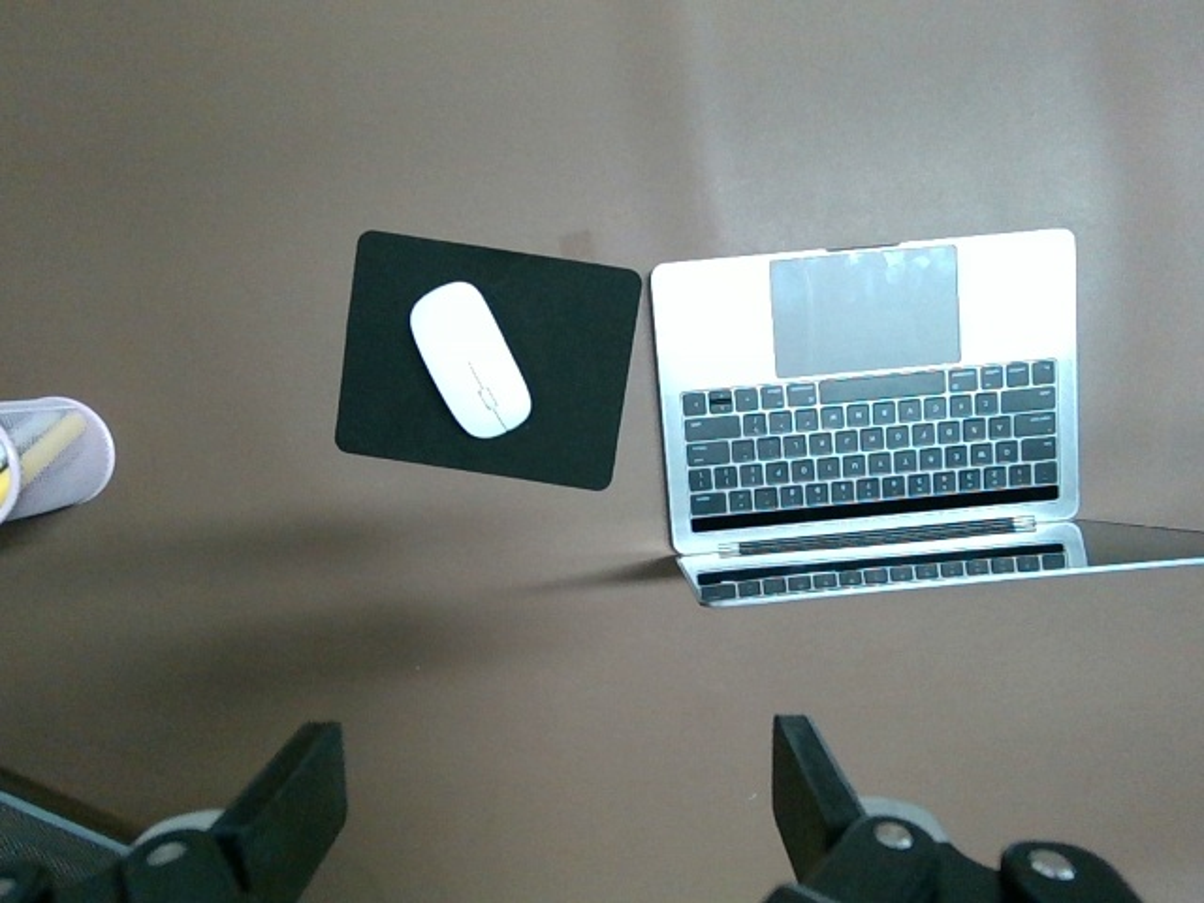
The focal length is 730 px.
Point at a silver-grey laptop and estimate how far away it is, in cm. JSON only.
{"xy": [864, 301], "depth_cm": 51.8}
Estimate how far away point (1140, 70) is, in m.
0.504
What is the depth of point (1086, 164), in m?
0.512
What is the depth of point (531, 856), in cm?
57.3
